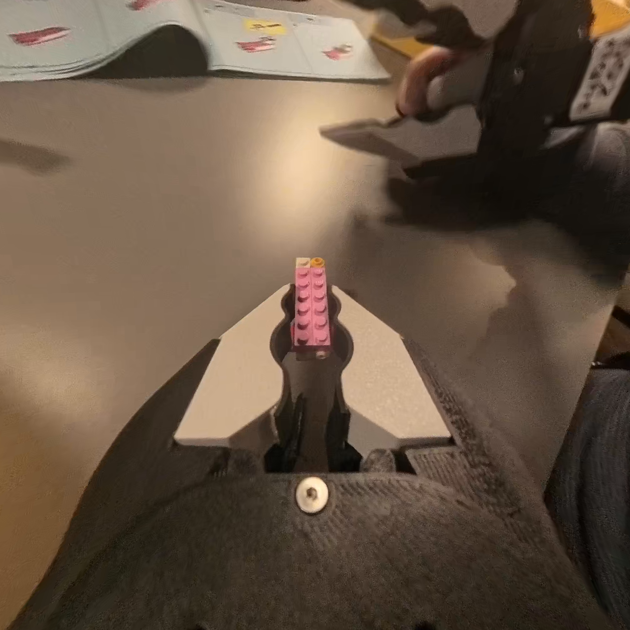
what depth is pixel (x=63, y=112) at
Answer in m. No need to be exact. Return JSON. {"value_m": 0.19}
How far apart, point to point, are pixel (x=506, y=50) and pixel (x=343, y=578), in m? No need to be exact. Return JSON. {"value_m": 0.25}
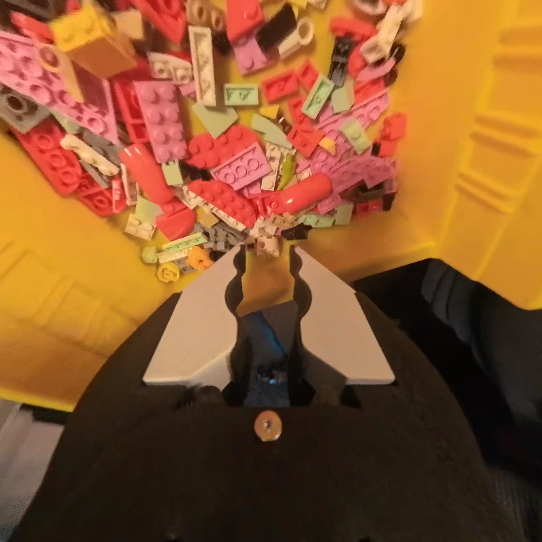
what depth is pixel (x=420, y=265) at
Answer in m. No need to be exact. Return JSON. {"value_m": 0.34}
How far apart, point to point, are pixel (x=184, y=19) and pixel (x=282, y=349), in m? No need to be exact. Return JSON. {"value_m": 1.90}
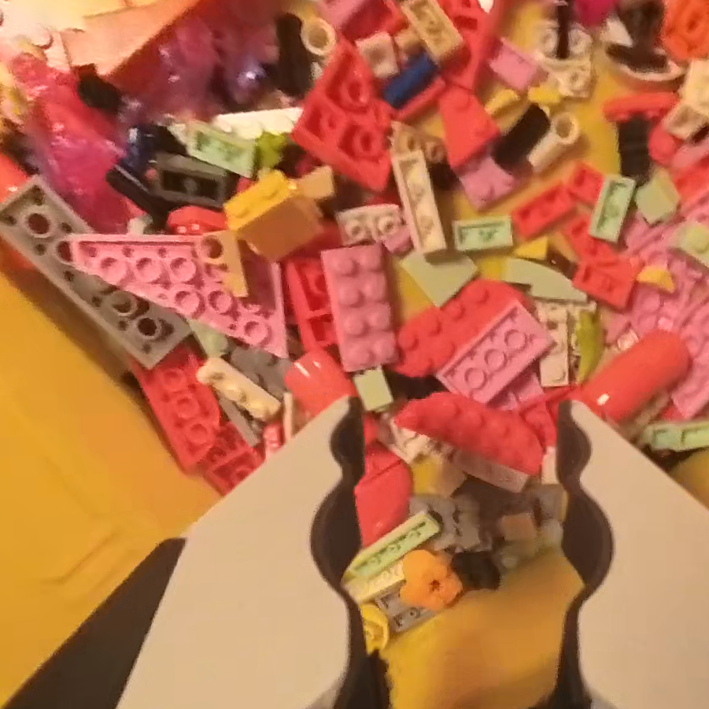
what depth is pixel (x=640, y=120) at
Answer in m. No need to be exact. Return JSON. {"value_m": 0.17}
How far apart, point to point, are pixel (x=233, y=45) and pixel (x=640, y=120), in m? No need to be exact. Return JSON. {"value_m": 0.10}
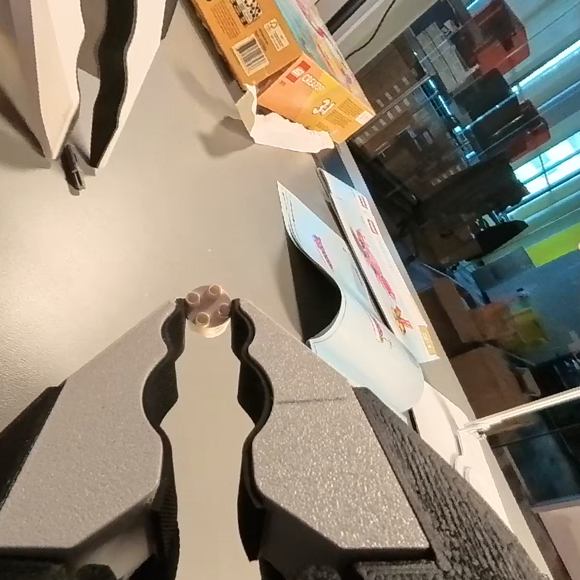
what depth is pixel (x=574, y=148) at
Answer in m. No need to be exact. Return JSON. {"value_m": 5.85}
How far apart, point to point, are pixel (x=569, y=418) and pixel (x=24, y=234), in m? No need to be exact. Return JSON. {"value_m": 4.65}
